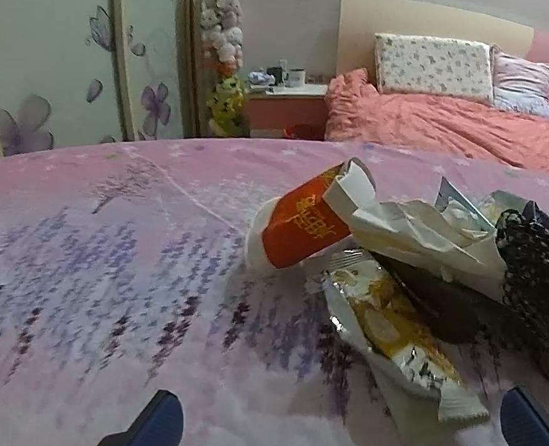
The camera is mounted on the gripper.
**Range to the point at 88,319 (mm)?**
Roughly 251 mm from the viewpoint.

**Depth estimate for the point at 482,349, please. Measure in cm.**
About 20.9 cm.

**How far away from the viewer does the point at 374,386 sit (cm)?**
Maybe 19.5 cm.

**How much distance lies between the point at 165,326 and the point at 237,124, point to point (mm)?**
Close to 2144 mm.

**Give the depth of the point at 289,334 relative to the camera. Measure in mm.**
Somewhere near 233 mm.

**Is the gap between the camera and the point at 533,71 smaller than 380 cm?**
Yes.

